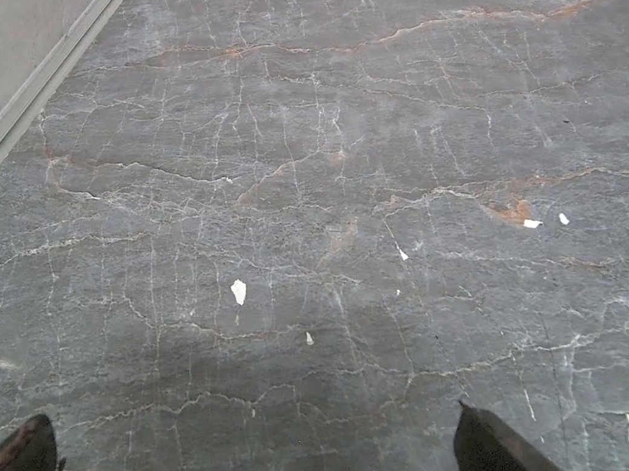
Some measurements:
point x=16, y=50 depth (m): 0.29
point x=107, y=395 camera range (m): 0.15
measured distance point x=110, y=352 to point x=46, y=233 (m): 0.07
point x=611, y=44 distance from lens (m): 0.26
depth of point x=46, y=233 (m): 0.18
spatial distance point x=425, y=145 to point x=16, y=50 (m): 0.31
